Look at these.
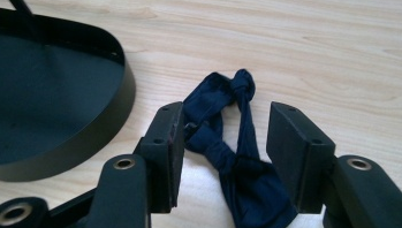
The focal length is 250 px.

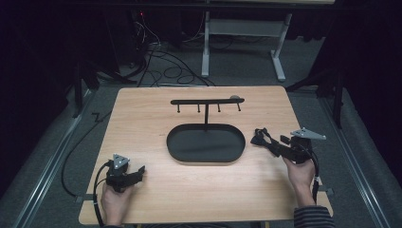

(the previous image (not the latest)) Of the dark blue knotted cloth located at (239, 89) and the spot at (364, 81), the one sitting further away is the spot at (364, 81).
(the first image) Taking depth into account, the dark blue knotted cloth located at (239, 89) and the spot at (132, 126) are 3.6 inches apart.
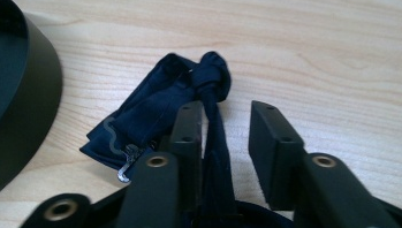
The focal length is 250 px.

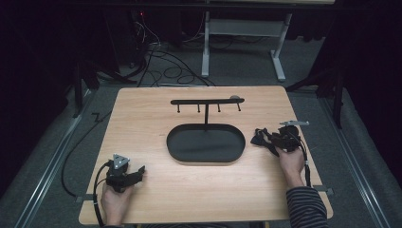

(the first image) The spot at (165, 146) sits 2.9 inches from the camera.
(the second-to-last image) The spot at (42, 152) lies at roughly 5.6 inches from the camera.
